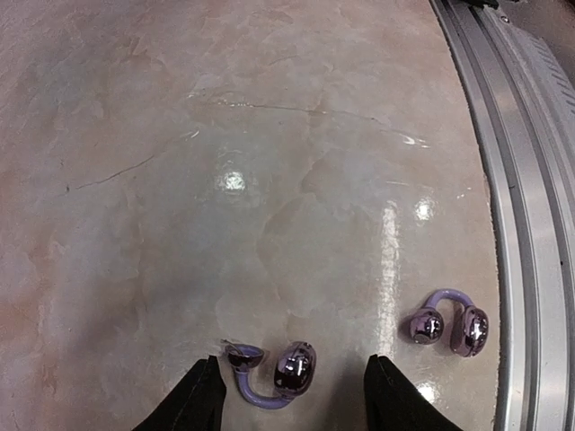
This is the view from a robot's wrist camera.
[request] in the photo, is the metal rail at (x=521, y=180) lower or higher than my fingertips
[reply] In the photo, the metal rail at (x=521, y=180) appears higher than the fingertips.
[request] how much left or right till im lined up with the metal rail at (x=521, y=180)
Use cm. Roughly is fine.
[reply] Approximately 12cm to the right.
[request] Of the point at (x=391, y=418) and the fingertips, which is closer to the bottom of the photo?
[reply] The point at (x=391, y=418) is closer to the bottom edge than the fingertips.
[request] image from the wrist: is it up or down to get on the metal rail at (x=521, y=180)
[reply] Shift up.
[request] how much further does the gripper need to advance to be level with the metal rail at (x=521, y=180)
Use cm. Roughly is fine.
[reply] Still 7cm.
